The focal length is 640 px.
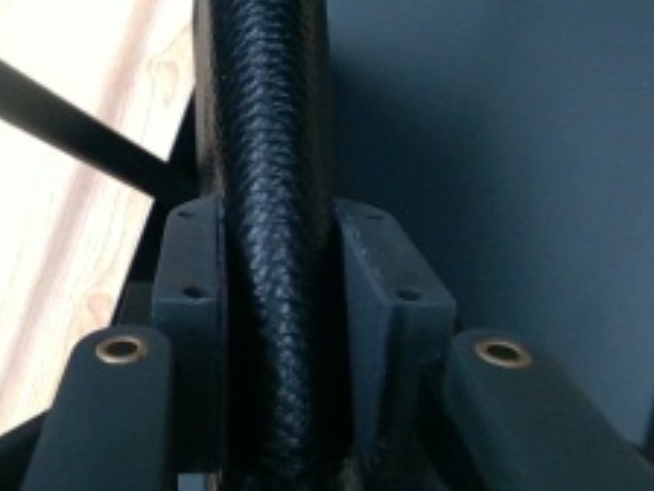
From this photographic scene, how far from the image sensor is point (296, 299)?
9.3 centimetres

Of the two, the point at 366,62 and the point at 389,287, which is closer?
the point at 389,287

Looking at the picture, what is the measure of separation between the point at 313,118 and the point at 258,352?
0.039m

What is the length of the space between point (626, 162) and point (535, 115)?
27 mm

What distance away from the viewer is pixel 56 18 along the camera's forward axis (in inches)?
11.68

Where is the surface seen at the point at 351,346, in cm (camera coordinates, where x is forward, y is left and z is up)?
(9.3, -0.3, -1.4)

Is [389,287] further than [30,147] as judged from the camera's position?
No

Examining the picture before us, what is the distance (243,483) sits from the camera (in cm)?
8.6

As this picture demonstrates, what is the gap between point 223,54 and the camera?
0.108 meters

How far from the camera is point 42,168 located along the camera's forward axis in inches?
10.81

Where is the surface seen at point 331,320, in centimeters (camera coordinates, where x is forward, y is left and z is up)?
(9.5, 0.0, -1.1)

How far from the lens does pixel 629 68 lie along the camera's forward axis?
190 mm

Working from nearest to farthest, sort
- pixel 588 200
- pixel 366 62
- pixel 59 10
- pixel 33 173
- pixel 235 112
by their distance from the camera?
1. pixel 235 112
2. pixel 588 200
3. pixel 366 62
4. pixel 33 173
5. pixel 59 10

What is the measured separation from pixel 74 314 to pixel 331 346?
0.186 metres

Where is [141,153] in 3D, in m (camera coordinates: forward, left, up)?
(0.170, 0.052, 0.026)

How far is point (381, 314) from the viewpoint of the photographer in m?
0.081

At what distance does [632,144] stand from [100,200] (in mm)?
190

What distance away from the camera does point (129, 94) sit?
0.265 meters

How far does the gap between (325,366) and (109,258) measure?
7.05 inches

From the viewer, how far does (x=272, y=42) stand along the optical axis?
0.348ft

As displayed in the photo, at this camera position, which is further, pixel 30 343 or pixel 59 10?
pixel 59 10

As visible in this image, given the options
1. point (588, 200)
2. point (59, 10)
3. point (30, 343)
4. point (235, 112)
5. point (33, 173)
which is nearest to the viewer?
point (235, 112)

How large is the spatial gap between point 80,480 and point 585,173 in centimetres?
16.7
